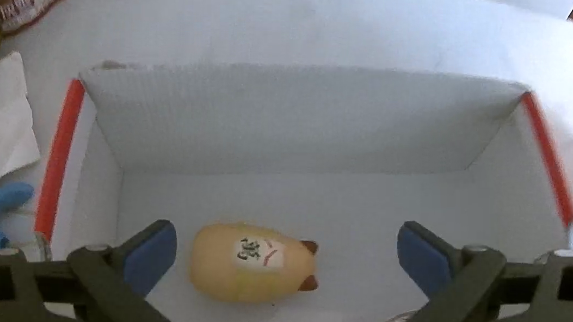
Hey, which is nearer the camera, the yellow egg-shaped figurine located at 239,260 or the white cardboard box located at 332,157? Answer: the yellow egg-shaped figurine
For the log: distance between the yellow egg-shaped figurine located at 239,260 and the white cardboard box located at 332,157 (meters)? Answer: around 0.11 m
